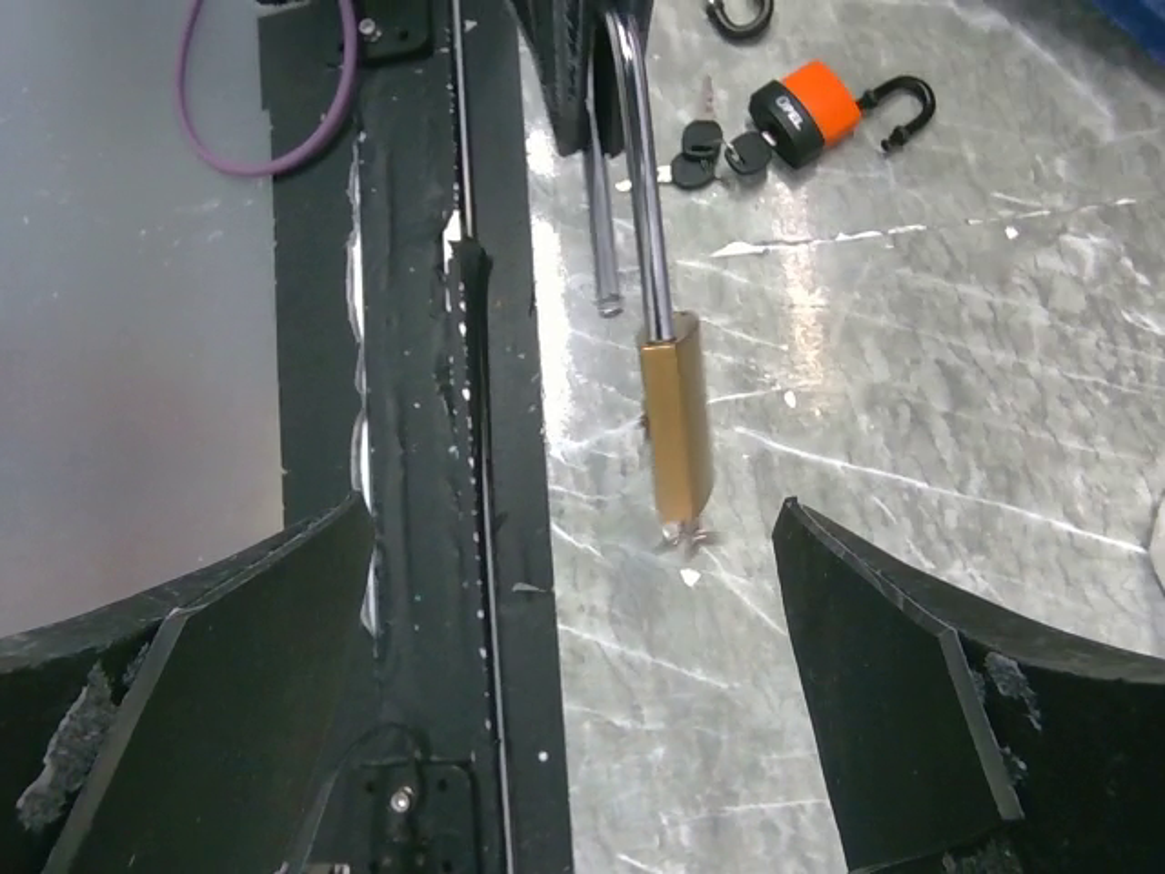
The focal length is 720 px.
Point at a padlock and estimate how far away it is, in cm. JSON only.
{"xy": [807, 110], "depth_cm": 36.8}
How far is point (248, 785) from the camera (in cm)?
9.9
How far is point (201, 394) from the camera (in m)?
0.428
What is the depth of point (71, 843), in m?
0.070
